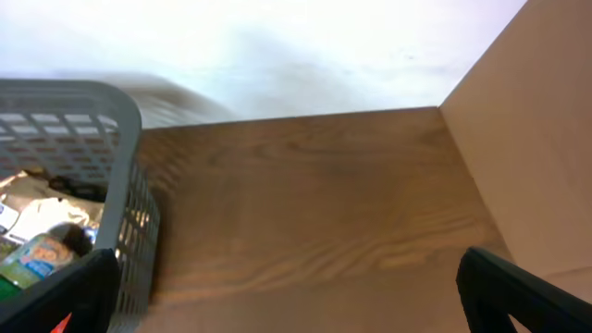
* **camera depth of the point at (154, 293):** 49.1 cm.
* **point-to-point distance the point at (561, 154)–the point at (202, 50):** 60.6 cm.
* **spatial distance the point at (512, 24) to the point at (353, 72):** 29.3 cm.
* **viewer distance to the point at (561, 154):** 47.7 cm.
